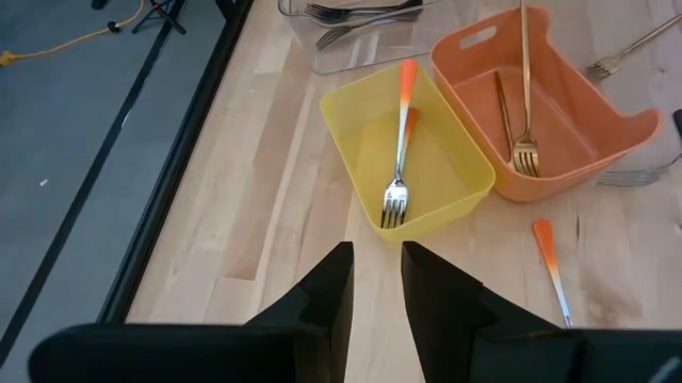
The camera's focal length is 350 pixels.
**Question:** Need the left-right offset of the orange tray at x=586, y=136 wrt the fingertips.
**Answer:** Right 10.2 inches.

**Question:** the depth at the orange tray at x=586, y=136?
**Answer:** Around 14.9 inches.

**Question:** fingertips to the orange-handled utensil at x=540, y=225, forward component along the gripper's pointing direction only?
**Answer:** Around 8.9 inches.

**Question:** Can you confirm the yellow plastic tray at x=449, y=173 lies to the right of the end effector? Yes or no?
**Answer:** Yes.

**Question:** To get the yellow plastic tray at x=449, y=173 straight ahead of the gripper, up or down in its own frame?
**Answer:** Down.

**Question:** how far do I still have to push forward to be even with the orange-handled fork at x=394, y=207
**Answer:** Around 9.8 inches.

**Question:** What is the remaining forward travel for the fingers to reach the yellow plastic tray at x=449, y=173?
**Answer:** Around 11.3 inches.

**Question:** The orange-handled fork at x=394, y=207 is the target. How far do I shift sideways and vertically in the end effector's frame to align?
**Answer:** Right 1.7 inches / down 3.3 inches.

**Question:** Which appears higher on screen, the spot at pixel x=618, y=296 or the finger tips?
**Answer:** The finger tips.

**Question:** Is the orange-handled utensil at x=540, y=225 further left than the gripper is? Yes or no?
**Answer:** No.

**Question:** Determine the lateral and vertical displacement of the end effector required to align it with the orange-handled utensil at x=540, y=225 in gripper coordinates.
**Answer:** Right 7.5 inches / down 3.7 inches.

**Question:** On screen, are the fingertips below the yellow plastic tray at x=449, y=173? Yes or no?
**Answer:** Yes.

